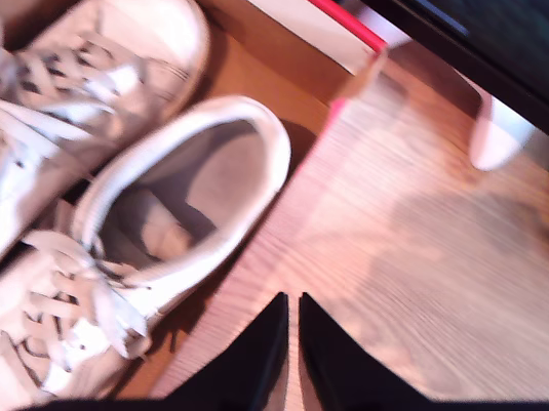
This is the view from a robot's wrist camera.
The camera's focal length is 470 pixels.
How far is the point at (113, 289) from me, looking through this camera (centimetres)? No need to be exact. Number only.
23
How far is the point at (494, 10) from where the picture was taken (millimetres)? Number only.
218
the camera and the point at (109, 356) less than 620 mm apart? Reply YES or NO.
YES
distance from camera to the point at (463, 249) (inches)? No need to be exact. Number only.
14
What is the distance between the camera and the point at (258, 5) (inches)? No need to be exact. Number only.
11
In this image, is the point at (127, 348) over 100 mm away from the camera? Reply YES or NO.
YES
